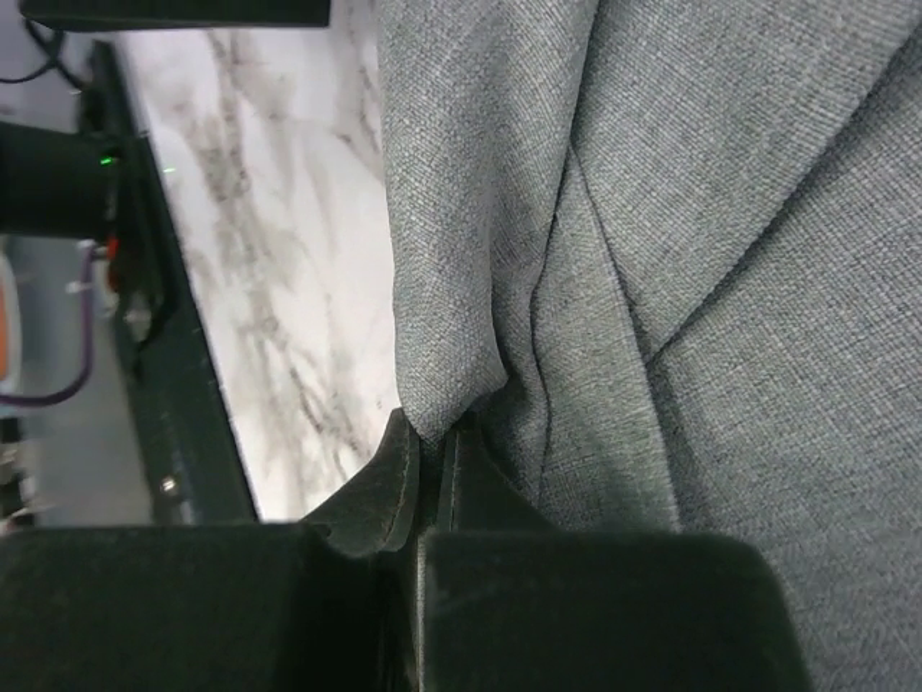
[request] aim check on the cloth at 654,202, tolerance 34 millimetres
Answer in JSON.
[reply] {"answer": false}
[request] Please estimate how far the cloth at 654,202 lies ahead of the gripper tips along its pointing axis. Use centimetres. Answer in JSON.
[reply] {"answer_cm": 2}
